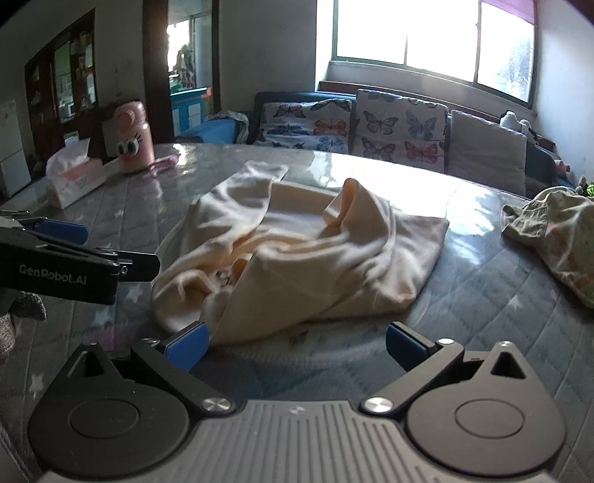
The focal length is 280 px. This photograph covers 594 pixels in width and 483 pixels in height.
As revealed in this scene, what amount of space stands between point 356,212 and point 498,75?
289.0cm

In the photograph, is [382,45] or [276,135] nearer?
[276,135]

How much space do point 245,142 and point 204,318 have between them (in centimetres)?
174.3

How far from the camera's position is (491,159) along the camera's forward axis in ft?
4.50

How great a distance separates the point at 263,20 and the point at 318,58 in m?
0.53

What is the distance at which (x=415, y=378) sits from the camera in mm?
66

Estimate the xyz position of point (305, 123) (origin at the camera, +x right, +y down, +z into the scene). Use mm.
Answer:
(55, -862, 1635)

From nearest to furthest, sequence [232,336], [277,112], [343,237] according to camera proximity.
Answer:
[232,336], [343,237], [277,112]

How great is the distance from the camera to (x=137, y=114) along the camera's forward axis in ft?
1.46

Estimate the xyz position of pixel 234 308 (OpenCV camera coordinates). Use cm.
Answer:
(-4.5, 3.7, 19.2)

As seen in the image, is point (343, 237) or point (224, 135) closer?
point (343, 237)

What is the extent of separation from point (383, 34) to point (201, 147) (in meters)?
2.43

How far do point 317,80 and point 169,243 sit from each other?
199.2cm

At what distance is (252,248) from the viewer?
0.26 metres

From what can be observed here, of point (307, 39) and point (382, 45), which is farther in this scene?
point (382, 45)

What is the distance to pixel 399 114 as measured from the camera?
1479mm

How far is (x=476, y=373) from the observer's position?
0.200 feet

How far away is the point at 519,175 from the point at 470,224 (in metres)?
1.62

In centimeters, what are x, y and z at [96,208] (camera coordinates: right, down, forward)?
(-34.2, -8.3, 37.7)

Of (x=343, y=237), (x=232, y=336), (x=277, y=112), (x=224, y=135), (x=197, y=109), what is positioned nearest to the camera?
(x=232, y=336)

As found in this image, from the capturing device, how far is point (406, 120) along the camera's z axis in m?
1.48

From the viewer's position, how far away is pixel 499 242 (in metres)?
0.32

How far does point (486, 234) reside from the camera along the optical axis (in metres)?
0.34
